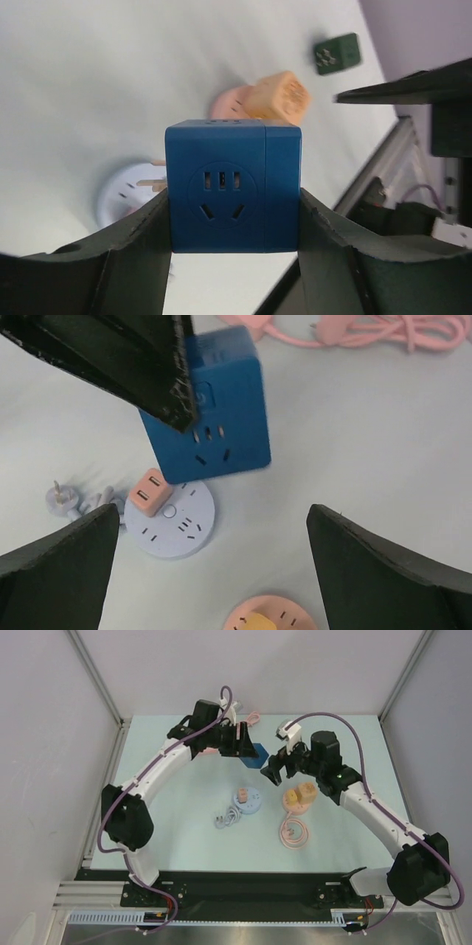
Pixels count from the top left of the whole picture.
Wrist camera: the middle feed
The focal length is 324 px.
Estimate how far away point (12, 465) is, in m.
0.45
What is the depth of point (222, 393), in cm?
17.4
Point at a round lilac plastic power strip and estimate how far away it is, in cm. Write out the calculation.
Pixel: (170, 521)
Edges: (132, 535), (214, 511)
Size in the image = √((214 - 132)² + (535 - 511)²) = 85 px
Physical size ≈ 10.7 cm
Depth = focal length · physical size / size in the image = 324 · 10.7 / 85 = 40.8 cm
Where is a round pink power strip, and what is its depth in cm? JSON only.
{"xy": [284, 611], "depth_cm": 35.8}
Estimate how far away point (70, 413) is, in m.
0.48
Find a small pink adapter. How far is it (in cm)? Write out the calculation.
Pixel: (149, 491)
Edges: (139, 481), (164, 502)
Size in the image = √((164 - 139)² + (502 - 481)²) = 33 px
Physical size ≈ 3.8 cm
Depth = focal length · physical size / size in the image = 324 · 3.8 / 33 = 37.3 cm
